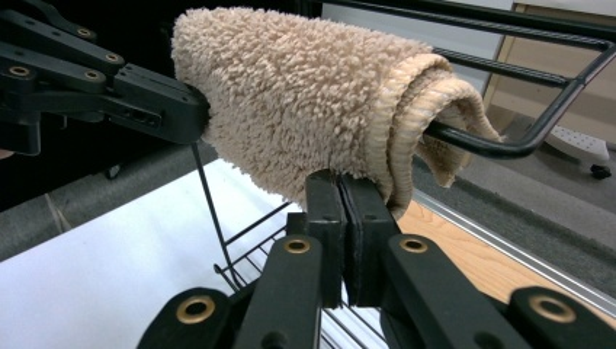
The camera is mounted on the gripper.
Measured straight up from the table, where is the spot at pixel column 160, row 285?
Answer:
0 millimeters.
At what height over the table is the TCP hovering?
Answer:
242 millimeters.
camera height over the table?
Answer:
320 millimeters.
